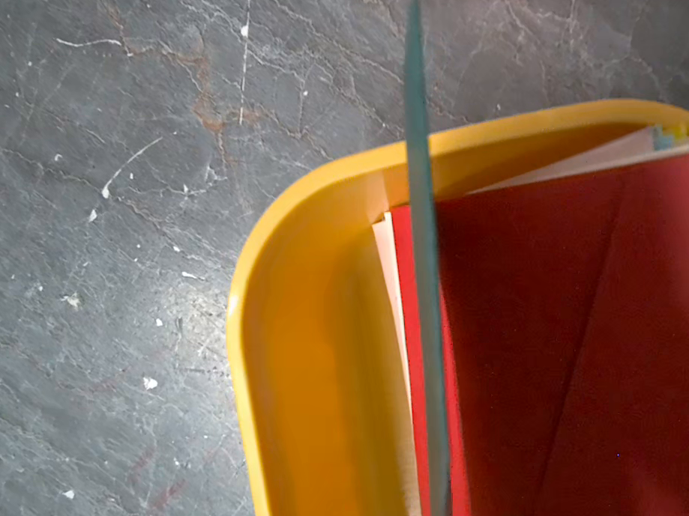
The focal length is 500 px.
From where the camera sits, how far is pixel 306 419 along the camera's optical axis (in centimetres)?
18.5

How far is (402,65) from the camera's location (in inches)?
8.22

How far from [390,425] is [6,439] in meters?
0.20

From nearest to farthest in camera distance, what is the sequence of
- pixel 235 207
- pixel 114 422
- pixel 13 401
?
1. pixel 235 207
2. pixel 114 422
3. pixel 13 401

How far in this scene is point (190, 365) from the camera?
0.24 metres

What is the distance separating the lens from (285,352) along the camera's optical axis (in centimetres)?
17.9

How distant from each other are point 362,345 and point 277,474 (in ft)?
0.20

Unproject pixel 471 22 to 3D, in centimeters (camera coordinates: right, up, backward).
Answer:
(5.1, 8.5, -19.9)

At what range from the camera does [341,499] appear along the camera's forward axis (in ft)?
0.64

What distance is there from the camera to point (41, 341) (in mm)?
273

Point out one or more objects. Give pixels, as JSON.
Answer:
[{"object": "red envelope", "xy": [576, 371]}]

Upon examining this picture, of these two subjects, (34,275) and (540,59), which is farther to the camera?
(34,275)

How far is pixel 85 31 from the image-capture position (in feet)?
0.86

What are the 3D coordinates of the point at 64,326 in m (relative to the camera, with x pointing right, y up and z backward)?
(-0.127, -0.032, -0.268)

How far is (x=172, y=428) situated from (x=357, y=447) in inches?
3.69

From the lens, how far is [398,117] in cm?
20.9

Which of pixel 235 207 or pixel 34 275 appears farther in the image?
pixel 34 275

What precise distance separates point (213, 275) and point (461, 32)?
0.14 m
